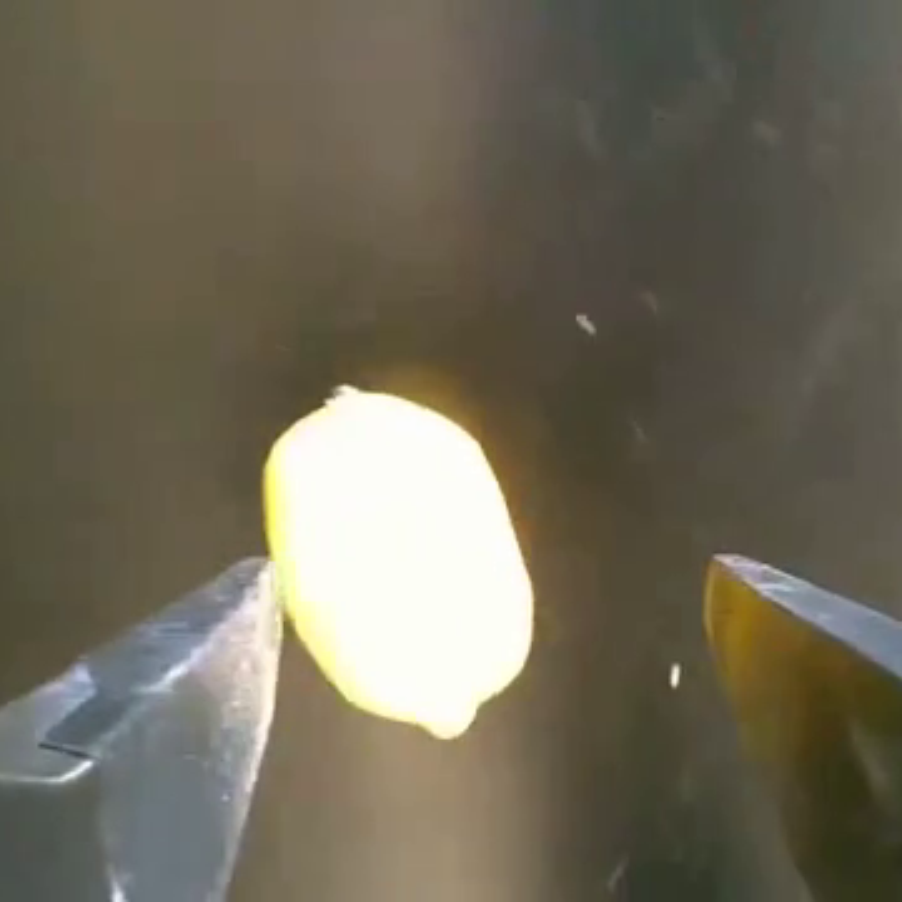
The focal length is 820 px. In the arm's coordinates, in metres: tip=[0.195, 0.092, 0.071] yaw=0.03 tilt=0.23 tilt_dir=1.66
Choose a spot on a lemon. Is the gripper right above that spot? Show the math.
Lemon: at (397, 557)
Spot straight below the gripper: (493, 520)
Offset right in the image ≈ -0.017 m
Offset up in the image ≈ -0.005 m
Image right, in the arm's axes = (cos(yaw), sin(yaw)) = (cos(0.03), sin(0.03)) = (1.000, 0.030)
Image up, in the arm's axes = (-sin(yaw), cos(yaw)) = (-0.030, 1.000)
Move = offset right × image right + offset up × image up = -0.017 × (1.000, 0.030) + (-0.005) × (-0.030, 1.000) = (-0.017, -0.006) m
Goal = tip + move = (0.195, 0.092) + (-0.017, -0.006) = (0.178, 0.086) m
Distance to move = √((-0.017)² + (-0.006)²) = 0.018 m
Lined up (within 0.02 m)? 0.018 < 0.02, so yes
